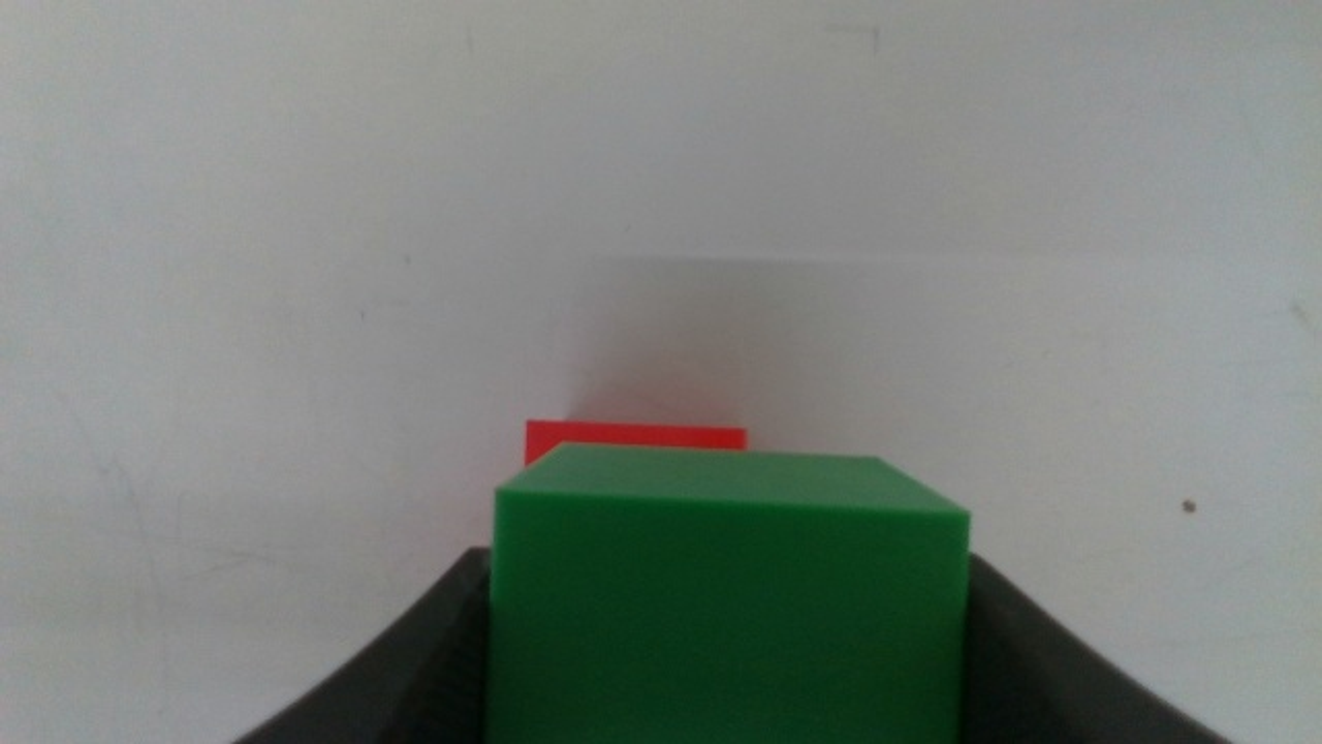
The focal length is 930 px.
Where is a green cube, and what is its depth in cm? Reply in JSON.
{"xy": [732, 585], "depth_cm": 10.1}
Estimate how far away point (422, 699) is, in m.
0.086
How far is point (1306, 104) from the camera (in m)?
0.254
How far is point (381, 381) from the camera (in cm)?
25.9
